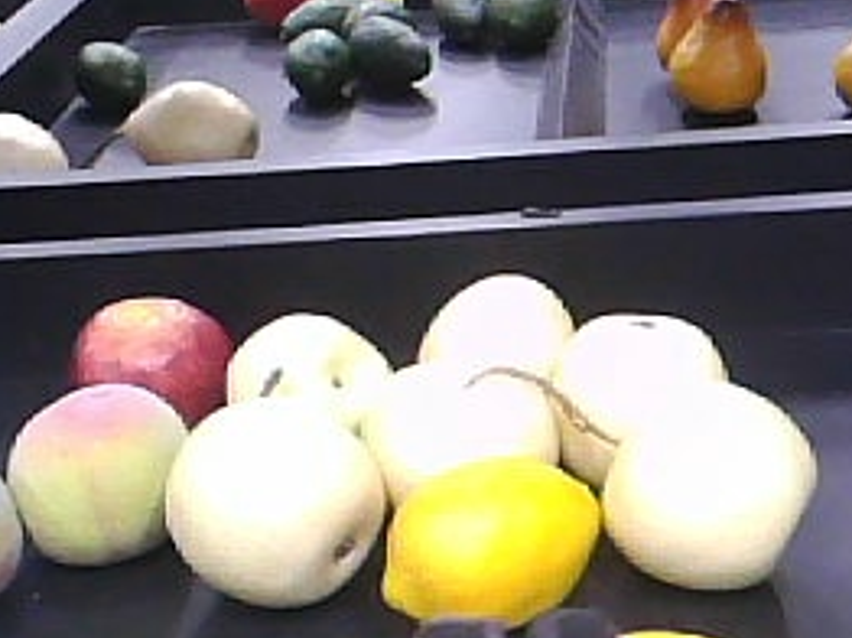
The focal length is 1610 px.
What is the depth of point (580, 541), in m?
0.62
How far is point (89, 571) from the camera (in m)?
0.68
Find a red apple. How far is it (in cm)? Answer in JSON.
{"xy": [160, 343], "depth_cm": 74.9}
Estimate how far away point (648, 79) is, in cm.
132.3
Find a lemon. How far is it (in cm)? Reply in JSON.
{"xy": [492, 538], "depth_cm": 59.5}
